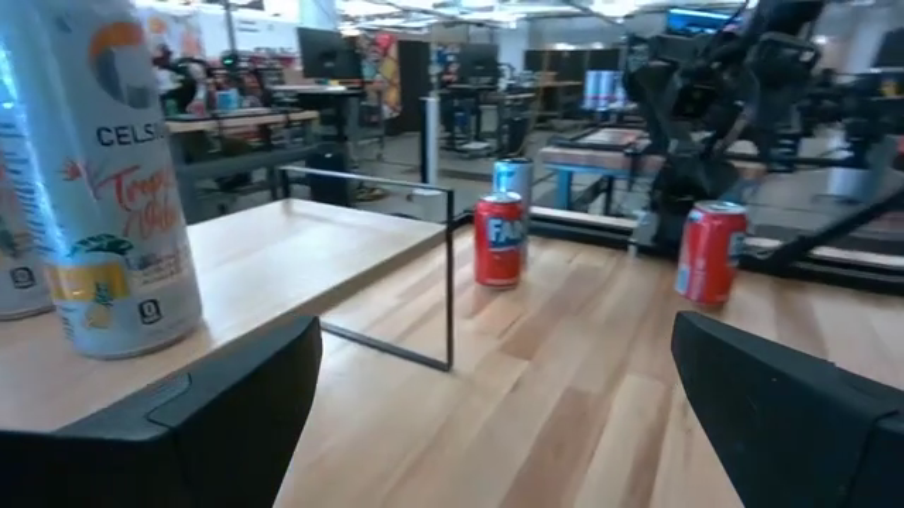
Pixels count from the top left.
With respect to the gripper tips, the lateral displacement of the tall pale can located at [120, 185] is 5.7 inches to the left.
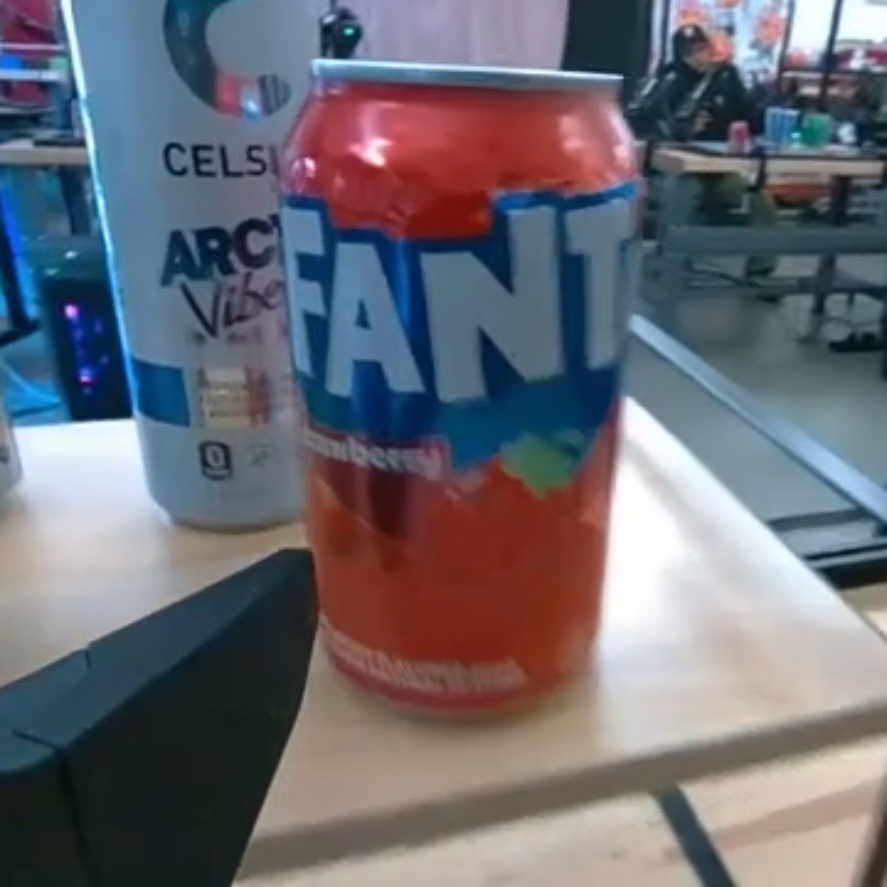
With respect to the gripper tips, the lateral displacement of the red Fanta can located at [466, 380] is 0.9 inches to the left.
